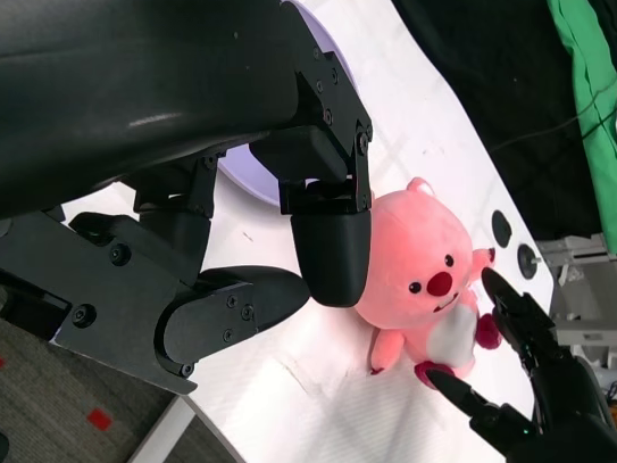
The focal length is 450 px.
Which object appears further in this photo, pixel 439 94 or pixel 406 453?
pixel 439 94

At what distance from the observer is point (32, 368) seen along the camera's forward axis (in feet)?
2.726

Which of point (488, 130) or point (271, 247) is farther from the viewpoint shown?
point (488, 130)

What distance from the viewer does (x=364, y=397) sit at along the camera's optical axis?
0.414 m

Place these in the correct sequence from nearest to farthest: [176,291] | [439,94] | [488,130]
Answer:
1. [176,291]
2. [439,94]
3. [488,130]

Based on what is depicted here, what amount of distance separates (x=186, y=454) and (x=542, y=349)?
888 millimetres

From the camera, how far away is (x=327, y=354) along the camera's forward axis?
1.287ft

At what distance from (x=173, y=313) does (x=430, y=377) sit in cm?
35.4

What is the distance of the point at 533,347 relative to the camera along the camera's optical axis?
1.184 feet

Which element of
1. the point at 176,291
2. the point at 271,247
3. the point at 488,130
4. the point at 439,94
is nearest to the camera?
the point at 176,291

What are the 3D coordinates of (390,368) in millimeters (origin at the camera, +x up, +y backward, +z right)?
(-135, -447, 81)

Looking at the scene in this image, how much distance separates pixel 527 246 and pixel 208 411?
2.067ft

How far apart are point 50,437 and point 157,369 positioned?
3.051 feet

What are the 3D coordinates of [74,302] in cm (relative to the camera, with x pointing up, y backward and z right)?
(-1.3, -7.9, -4.2)

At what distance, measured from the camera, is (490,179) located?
0.700m

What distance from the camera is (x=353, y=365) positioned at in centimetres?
41.2

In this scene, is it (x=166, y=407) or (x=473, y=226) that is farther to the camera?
(x=166, y=407)

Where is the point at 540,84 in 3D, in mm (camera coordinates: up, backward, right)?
(277, -848, 438)

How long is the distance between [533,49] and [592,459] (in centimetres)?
77.6

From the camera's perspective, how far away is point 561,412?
0.297 metres

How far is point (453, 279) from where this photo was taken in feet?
1.192

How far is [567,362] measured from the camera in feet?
1.100
